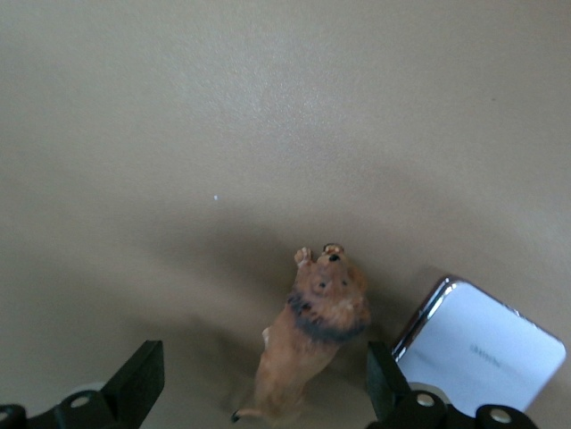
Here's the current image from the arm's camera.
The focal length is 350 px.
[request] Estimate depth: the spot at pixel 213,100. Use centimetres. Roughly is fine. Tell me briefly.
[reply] About 19 cm from the camera.
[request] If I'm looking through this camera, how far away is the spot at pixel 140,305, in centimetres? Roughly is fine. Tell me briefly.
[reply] About 20 cm.
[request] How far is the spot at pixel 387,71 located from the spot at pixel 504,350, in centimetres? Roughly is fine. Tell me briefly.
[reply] Somewhere around 17 cm.
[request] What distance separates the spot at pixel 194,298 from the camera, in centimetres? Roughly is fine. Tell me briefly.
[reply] The spot at pixel 194,298 sits about 20 cm away.
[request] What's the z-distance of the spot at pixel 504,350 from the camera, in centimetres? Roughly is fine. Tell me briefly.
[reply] Approximately 19 cm.
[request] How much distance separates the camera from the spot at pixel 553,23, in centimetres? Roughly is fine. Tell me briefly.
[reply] The depth is 18 cm.
